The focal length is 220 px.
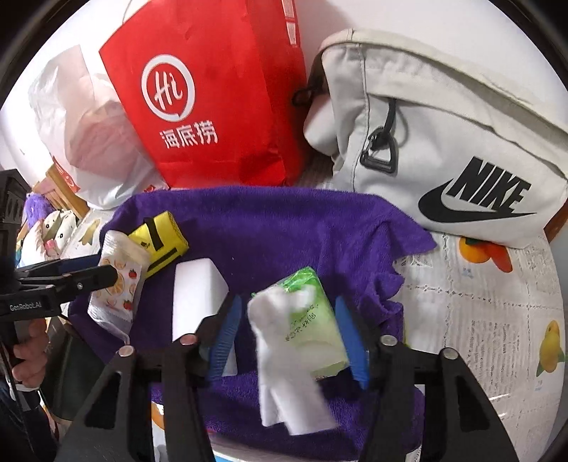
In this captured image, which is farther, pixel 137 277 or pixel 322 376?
pixel 137 277

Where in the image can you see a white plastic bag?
(88, 141)

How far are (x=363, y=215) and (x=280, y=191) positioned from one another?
81 millimetres

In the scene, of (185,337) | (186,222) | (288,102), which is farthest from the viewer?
(186,222)

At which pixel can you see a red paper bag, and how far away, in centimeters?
(212, 106), 17.5 centimeters

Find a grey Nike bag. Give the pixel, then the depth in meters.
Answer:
[443, 141], 0.124 meters

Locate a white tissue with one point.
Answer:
(284, 355)

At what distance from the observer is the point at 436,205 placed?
15.9cm

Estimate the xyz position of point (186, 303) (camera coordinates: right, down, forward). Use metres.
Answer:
(-0.067, 0.041, 0.129)

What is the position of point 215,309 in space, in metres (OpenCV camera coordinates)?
(-0.047, 0.043, 0.131)

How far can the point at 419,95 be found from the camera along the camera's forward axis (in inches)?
4.53

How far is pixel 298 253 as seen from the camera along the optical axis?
0.651ft

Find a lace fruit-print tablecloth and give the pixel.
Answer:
(489, 320)

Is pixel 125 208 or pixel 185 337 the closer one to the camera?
pixel 185 337

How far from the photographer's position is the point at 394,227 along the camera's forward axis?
0.532 feet

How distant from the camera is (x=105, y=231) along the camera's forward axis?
223 mm

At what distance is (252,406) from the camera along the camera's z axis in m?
0.121

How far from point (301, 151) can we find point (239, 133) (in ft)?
0.265

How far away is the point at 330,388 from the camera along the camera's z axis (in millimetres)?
124

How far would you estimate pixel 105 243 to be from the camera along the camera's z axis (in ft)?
0.629

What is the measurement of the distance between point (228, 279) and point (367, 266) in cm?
12.3

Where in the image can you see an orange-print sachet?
(117, 288)

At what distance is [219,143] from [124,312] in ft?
0.671
